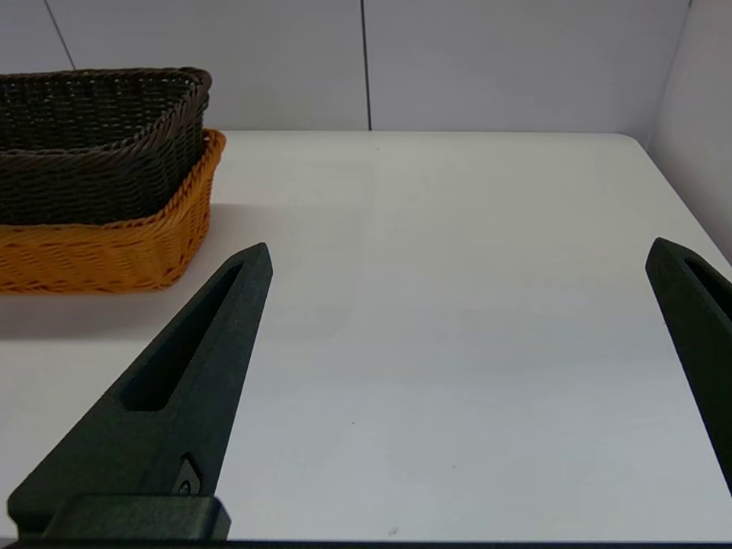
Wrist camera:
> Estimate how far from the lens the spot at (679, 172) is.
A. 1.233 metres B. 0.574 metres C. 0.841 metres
B
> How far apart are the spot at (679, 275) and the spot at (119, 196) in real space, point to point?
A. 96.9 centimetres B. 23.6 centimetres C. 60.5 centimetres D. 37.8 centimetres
D
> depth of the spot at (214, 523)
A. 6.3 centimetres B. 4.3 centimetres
A
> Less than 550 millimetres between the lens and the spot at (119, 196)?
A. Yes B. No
A
